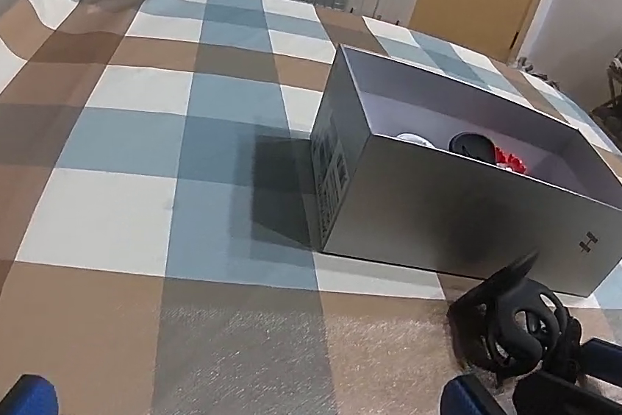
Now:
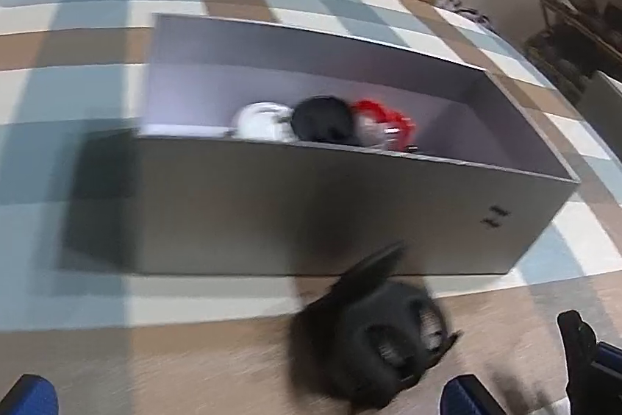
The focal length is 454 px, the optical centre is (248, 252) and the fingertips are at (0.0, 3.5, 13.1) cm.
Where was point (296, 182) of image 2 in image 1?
[460, 193]
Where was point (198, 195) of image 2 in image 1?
[392, 190]
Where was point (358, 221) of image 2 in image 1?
[494, 234]
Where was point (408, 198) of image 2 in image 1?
[536, 217]
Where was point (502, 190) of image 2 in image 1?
[596, 220]
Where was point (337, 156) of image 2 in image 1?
[494, 175]
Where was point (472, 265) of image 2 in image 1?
[564, 285]
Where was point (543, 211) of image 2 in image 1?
[618, 249]
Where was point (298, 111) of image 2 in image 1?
[454, 142]
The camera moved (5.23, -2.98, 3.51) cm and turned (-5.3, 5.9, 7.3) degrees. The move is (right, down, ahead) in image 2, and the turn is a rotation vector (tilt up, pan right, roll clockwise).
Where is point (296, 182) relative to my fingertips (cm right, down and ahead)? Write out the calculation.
Same point in image 1: (460, 193)
Lens distortion: too large to triangulate
Estimated depth ≈ 14.2 cm
Right of the camera = (x − centre x) × depth / focal length = (296 − 248) × 14.2 / 454 = 1.5 cm
Down from the camera = (y − centre y) × depth / focal length = (182 − 252) × 14.2 / 454 = -2.2 cm
Offset = (right, down, depth) − fingertips = (1.5, -2.2, 14.2) − (0.0, 3.5, 13.1) = (1.5, -5.7, 1.1) cm
Between the fingers? no
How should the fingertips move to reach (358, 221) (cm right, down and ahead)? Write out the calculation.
Same point in image 1: (494, 234)
Lens distortion: too large to triangulate
Estimated depth ≈ 16.0 cm
Right of the camera = (x − centre x) × depth / focal length = (358 − 248) × 16.0 / 454 = 3.9 cm
Down from the camera = (y − centre y) × depth / focal length = (221 − 252) × 16.0 / 454 = -1.1 cm
Offset = (right, down, depth) − fingertips = (3.9, -1.1, 16.0) − (0.0, 3.5, 13.1) = (3.9, -4.6, 2.9) cm
Between the fingers? no
